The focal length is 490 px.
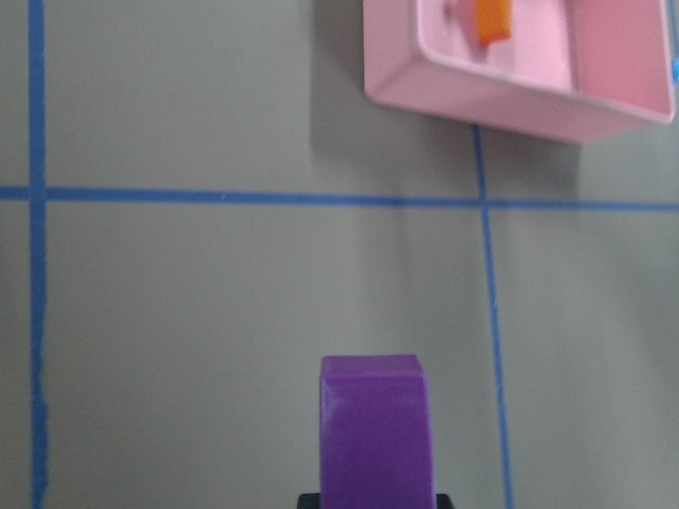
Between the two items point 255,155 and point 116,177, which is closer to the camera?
point 116,177

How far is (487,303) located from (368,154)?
20.7 cm

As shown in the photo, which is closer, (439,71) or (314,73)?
(439,71)

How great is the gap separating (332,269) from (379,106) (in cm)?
17.3

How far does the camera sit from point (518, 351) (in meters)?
0.546

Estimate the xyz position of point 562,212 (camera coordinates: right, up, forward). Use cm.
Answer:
(27.1, 5.5, 60.1)

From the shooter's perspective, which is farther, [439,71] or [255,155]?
[255,155]

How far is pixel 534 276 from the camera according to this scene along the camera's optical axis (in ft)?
1.871

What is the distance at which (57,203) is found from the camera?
0.361 m

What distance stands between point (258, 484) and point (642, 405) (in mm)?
509

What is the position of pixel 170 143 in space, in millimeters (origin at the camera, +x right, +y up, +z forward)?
(-139, 93, 405)

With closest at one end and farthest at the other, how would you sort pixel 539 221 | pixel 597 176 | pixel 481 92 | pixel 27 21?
pixel 27 21
pixel 481 92
pixel 539 221
pixel 597 176

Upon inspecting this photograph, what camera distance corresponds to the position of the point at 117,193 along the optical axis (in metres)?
0.380

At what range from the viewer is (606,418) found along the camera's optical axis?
596 mm

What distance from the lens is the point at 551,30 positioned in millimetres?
579

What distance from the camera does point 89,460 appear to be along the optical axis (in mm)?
347

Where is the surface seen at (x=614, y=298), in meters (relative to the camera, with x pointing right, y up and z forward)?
(0.351, -0.053, 0.631)

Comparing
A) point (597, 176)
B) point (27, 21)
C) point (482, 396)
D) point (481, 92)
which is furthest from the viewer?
point (597, 176)

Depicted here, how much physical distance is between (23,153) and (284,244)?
20.8cm

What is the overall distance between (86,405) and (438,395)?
312 mm

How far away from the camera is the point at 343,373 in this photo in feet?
0.425

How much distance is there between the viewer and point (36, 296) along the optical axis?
1.136ft

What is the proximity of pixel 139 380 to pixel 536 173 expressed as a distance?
0.480 metres
